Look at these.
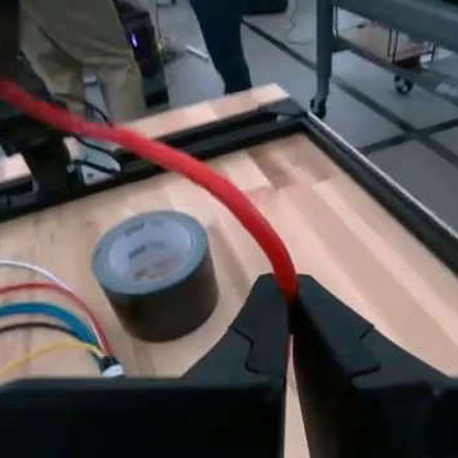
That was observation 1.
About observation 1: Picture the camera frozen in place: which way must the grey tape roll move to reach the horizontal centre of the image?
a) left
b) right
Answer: b
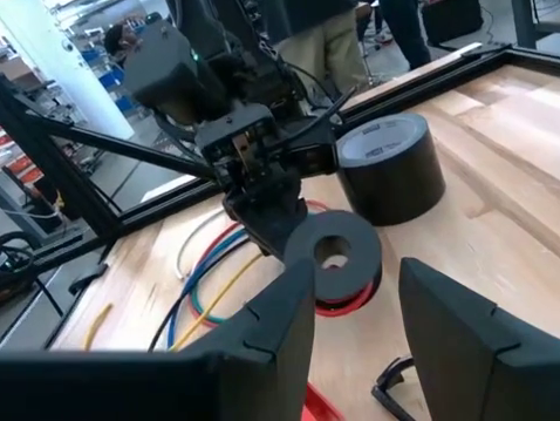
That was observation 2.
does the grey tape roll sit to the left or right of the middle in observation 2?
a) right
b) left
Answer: a
